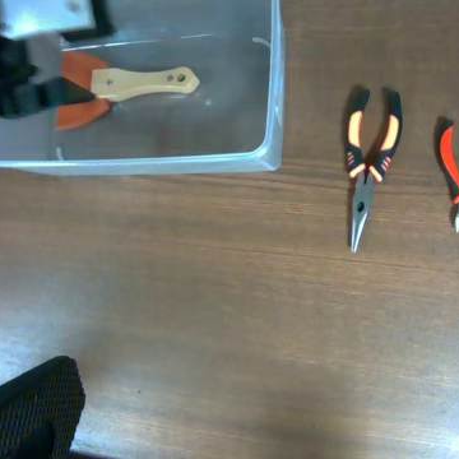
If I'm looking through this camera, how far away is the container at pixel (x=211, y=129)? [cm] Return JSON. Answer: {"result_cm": 47.0}
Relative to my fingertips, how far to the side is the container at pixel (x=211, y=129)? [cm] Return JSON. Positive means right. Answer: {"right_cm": -8.1}
